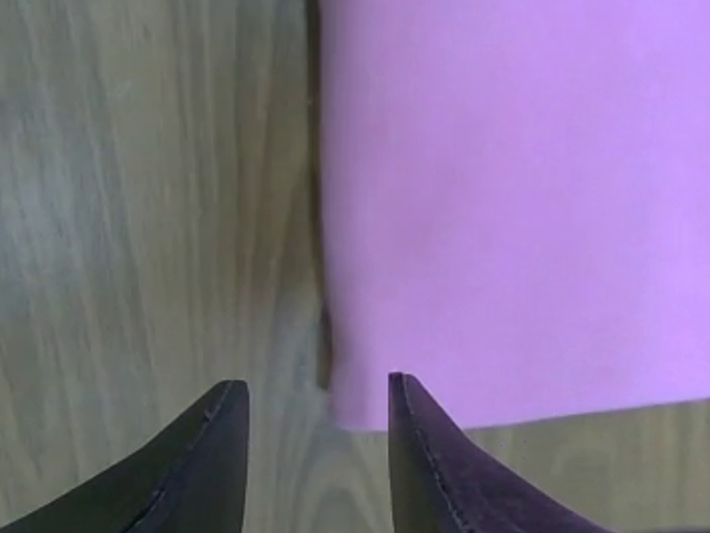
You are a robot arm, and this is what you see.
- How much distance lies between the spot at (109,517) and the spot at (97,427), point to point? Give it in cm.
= 12.2
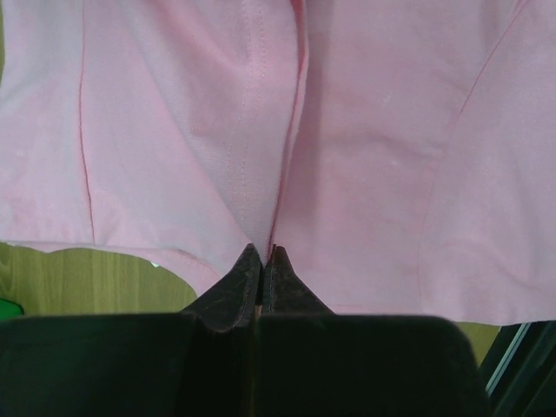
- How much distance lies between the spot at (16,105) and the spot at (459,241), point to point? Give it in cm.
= 30.8
